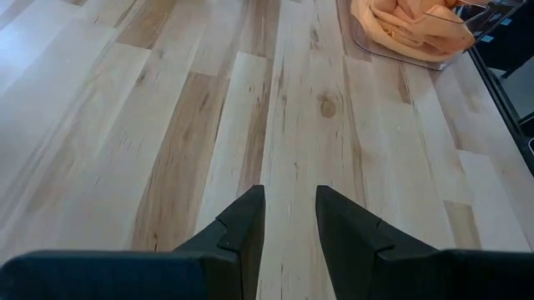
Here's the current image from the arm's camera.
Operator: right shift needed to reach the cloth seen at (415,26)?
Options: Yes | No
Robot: Yes
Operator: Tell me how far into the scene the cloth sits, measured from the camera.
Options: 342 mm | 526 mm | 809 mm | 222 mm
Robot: 342 mm
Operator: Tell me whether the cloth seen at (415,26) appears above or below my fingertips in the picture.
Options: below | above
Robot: above
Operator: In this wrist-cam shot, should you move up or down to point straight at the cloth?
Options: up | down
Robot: up
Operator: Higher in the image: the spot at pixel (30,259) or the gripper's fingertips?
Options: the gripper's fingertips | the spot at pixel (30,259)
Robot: the gripper's fingertips
